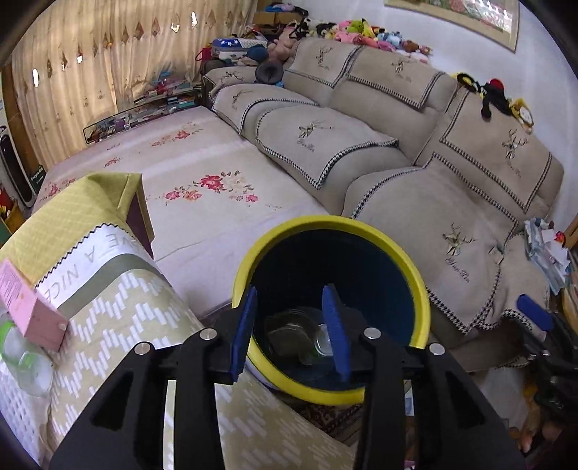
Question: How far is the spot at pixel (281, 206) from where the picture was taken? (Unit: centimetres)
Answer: 100.4 cm

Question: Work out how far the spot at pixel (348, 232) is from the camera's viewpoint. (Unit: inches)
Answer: 12.1 in

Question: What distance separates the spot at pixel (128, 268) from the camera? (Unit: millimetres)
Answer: 170 mm

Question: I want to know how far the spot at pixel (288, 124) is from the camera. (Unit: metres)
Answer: 1.013 m

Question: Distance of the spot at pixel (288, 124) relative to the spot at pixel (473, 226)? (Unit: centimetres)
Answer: 96.9 cm

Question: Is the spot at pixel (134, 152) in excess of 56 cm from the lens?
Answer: Yes

